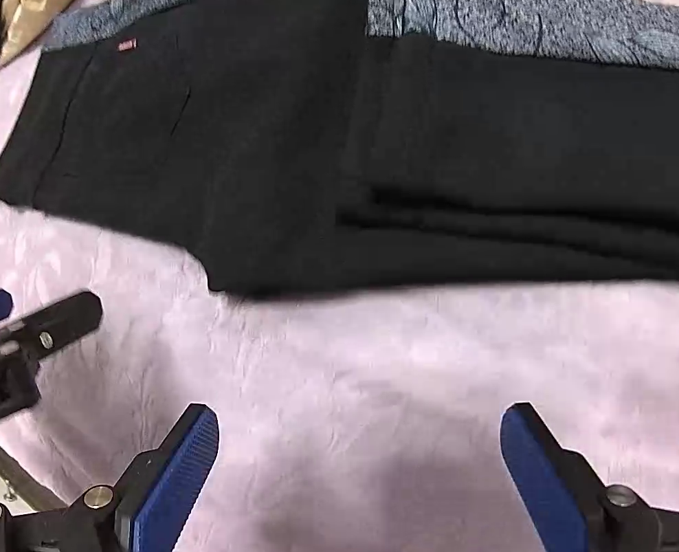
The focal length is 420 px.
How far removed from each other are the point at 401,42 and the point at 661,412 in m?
0.218

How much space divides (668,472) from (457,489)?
4.13 inches

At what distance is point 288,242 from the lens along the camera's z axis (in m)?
0.190

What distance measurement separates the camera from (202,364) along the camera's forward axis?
0.657 ft

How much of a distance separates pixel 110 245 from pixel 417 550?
0.242 m

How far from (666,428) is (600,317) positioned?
6.5 cm

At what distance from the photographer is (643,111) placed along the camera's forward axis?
155 mm

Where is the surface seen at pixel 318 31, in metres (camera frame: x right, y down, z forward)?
(-0.013, -0.134, 0.203)

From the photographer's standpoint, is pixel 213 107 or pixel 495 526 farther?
pixel 213 107

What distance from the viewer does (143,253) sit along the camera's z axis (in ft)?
0.745

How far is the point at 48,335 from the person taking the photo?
0.367ft

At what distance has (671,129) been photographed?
15.0 cm

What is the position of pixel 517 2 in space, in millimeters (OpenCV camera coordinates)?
(95, -153, 181)

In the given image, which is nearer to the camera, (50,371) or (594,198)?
(594,198)

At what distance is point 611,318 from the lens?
0.514 feet

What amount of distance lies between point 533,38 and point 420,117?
0.263 ft

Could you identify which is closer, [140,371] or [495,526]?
[495,526]

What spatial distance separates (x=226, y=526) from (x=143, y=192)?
184mm

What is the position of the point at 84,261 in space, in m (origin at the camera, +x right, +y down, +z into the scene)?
(-0.169, -0.011, 0.241)

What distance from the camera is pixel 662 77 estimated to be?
154 mm

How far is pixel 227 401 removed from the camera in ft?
0.636
